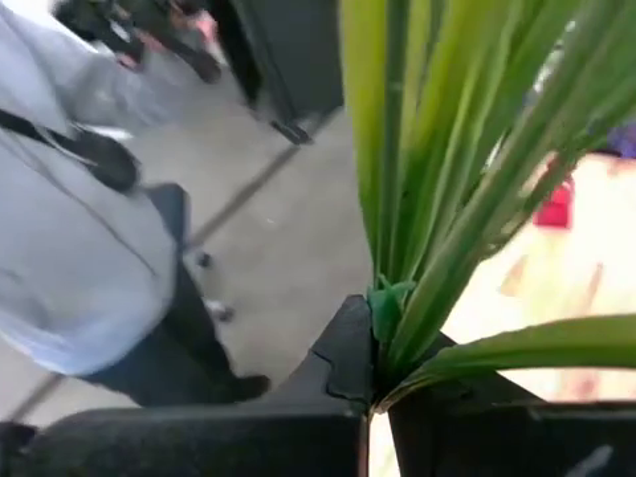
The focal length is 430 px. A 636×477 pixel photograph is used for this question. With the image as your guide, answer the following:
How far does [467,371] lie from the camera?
66 millimetres

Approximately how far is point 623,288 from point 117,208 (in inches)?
30.95

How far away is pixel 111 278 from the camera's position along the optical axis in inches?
30.40

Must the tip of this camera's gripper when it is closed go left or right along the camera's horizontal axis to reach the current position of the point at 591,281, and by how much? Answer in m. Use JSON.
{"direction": "right", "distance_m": 0.367}

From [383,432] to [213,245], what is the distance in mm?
1782

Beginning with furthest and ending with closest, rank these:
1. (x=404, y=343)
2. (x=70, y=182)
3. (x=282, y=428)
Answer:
(x=70, y=182), (x=404, y=343), (x=282, y=428)

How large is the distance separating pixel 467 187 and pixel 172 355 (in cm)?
98.5

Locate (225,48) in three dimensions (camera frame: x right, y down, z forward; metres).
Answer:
(-0.561, -1.167, 2.662)

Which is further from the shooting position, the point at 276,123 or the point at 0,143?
the point at 276,123

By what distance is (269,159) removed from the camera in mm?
2592

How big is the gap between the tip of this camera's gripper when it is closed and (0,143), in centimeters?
67.1

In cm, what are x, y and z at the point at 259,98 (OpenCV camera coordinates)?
(-39.2, -94.2, 292.1)

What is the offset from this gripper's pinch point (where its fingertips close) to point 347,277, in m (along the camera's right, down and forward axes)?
(0.111, 0.144, 1.678)

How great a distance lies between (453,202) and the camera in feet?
0.269

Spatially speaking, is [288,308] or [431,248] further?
[288,308]

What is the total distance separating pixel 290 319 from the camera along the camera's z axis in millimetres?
1726

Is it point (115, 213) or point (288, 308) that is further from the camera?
point (288, 308)

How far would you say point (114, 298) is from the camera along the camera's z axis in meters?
0.789

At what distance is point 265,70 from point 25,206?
1983 mm

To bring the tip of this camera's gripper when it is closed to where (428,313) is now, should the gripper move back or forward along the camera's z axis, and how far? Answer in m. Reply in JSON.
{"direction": "back", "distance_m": 0.029}

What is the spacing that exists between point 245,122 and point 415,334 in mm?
3081

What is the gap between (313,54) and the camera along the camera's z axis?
2424 mm

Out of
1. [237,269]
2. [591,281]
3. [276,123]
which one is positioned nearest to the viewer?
[591,281]

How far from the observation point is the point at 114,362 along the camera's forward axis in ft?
2.758

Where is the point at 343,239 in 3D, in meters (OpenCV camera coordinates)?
(0.121, 0.003, 1.949)

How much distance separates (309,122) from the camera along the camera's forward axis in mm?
2719

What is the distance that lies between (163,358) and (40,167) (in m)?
0.476
